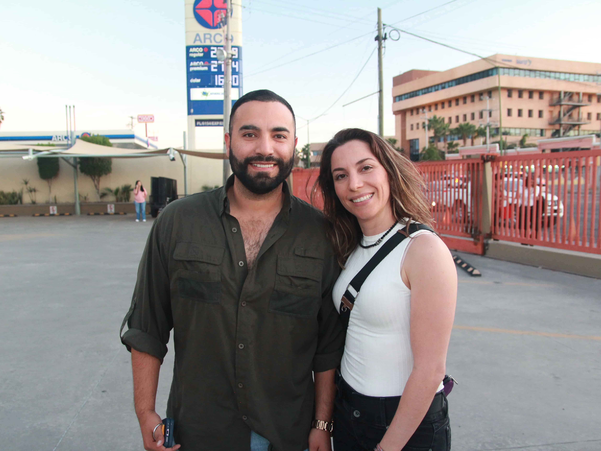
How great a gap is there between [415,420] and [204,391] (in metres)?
0.82

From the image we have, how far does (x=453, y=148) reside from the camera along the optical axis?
7772cm

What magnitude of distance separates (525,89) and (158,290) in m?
84.0

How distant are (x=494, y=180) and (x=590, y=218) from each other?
6.67 feet

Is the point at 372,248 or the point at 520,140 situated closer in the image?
the point at 372,248

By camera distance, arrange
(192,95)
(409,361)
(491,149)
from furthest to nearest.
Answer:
(491,149), (192,95), (409,361)

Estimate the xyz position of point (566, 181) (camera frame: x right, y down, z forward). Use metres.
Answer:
(4.26, -0.71, 7.30)

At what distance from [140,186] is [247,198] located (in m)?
17.6

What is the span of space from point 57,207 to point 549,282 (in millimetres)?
22922

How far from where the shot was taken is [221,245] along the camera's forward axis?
6.10 feet

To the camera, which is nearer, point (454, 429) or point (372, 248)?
point (372, 248)

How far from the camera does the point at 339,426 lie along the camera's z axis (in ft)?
6.01

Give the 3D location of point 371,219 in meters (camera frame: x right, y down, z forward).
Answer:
(0.29, -0.03, 1.86)

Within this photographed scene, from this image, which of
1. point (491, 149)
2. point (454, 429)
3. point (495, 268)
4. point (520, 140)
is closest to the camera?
point (454, 429)

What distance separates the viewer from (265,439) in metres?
1.82

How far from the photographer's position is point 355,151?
185cm

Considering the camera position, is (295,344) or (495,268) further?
(495,268)

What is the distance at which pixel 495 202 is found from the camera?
8.74 metres

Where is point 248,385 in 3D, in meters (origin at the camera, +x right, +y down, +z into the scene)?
(-0.20, 0.62, 1.77)

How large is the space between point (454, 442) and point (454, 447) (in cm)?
7

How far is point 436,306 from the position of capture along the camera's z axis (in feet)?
4.94

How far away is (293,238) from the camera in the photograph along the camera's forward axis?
1920mm

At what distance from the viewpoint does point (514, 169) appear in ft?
27.1
